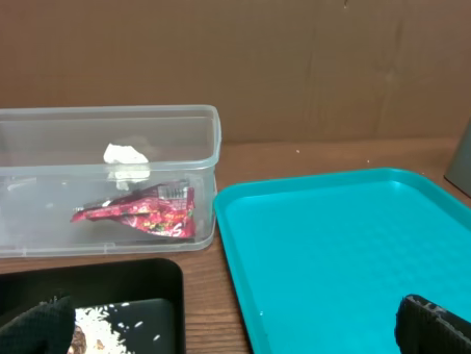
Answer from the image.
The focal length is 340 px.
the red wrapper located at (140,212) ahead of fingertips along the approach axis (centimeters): 22.0
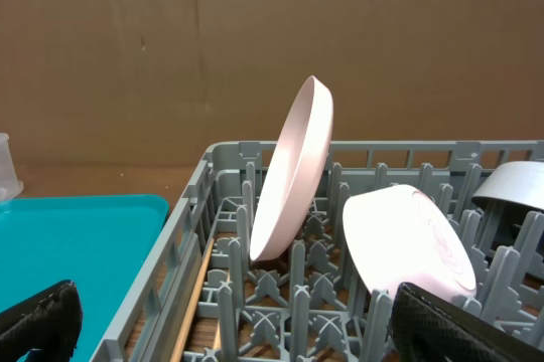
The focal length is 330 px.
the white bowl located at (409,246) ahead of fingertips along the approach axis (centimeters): 11.4
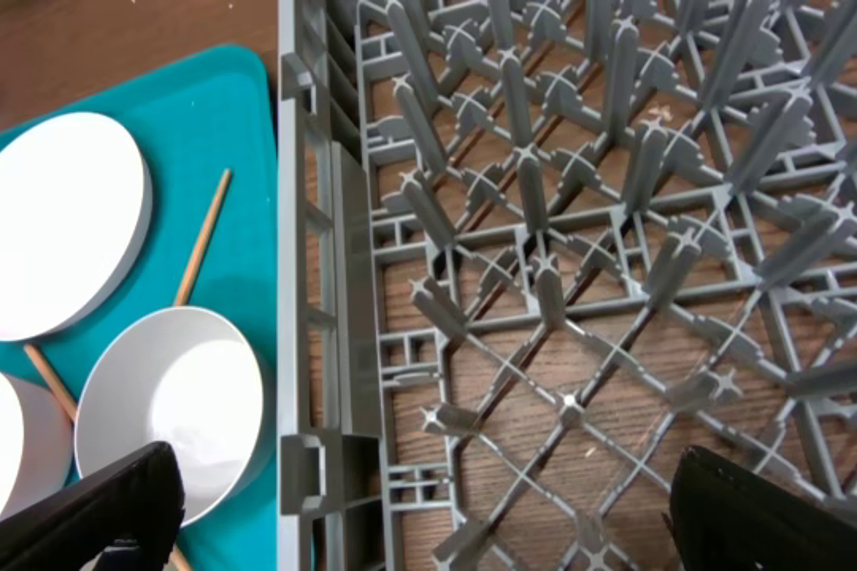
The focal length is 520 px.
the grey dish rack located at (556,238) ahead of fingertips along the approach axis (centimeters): 20.3
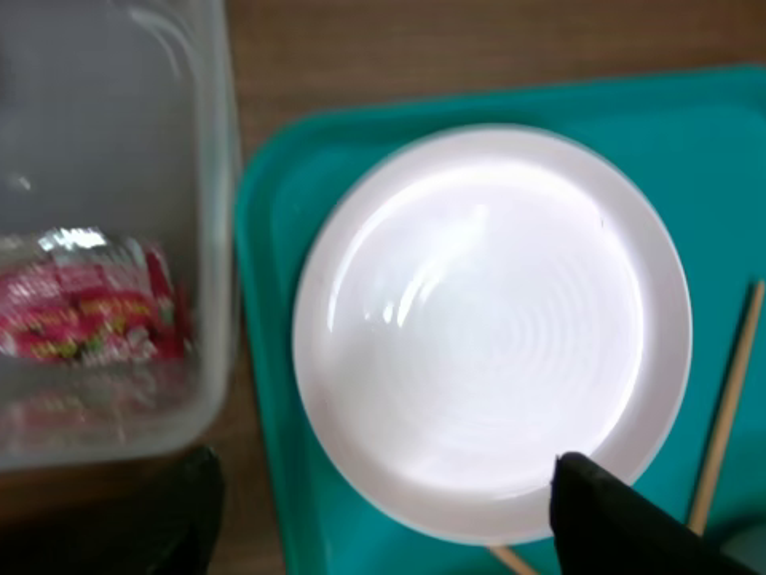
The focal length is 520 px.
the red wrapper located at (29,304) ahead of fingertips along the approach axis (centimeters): 9.9
